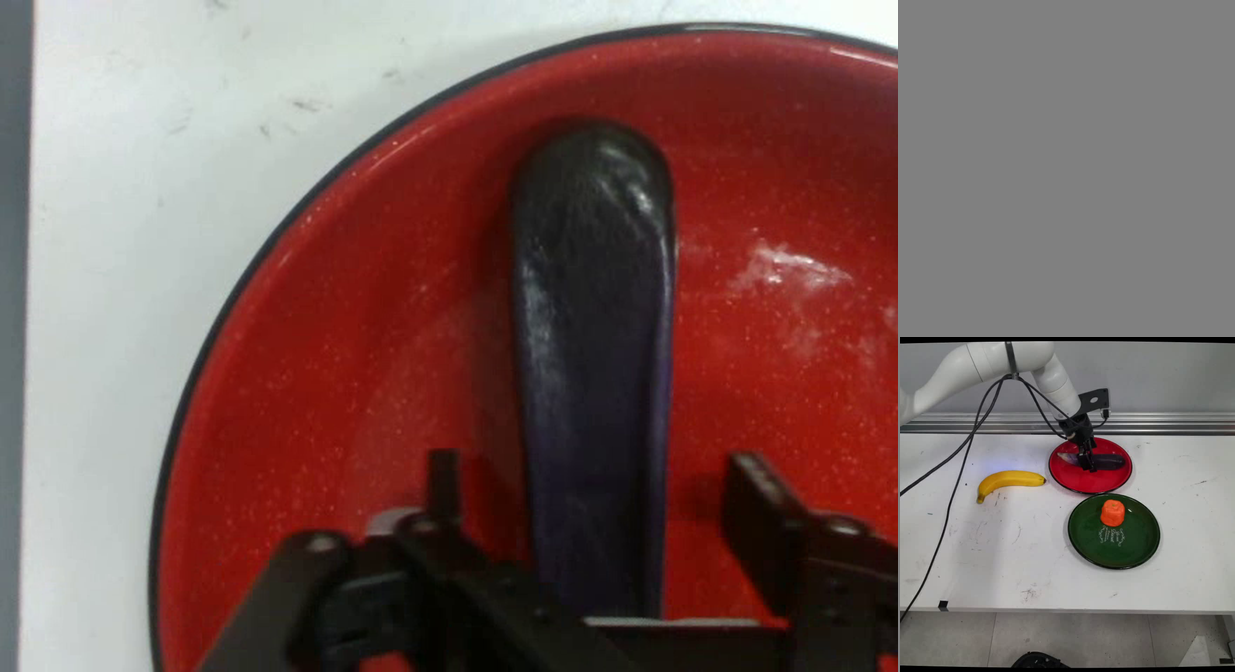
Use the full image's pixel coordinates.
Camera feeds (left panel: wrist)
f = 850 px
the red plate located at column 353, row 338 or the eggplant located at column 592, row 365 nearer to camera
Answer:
the eggplant
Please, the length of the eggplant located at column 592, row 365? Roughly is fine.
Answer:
11 centimetres
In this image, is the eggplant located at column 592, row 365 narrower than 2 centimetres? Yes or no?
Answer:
no
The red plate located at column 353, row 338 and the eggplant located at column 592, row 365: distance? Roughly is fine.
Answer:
7 centimetres
